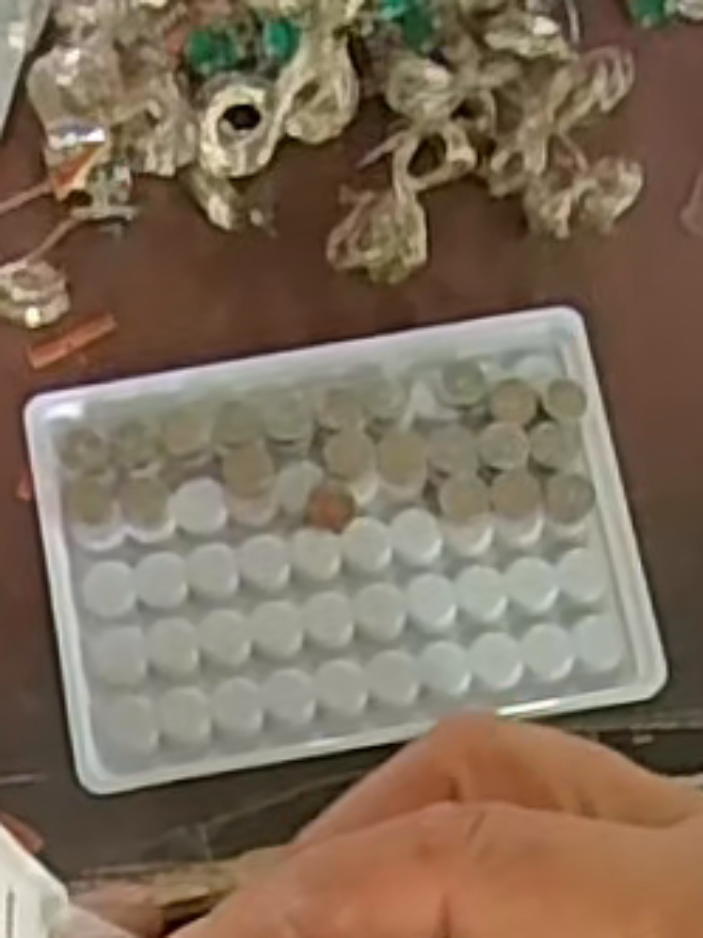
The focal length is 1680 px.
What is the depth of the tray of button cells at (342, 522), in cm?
38.0
